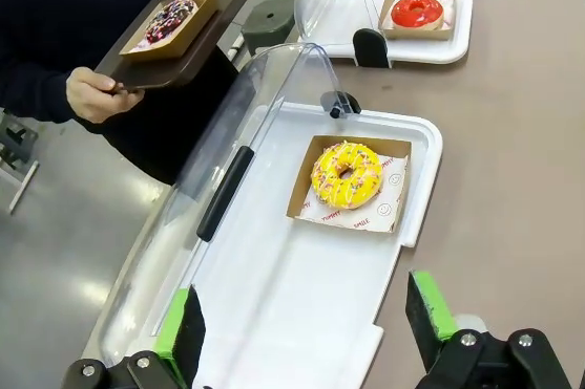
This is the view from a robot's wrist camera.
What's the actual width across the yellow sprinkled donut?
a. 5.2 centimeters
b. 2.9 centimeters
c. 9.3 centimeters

c.

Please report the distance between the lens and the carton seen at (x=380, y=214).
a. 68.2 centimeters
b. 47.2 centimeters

b.

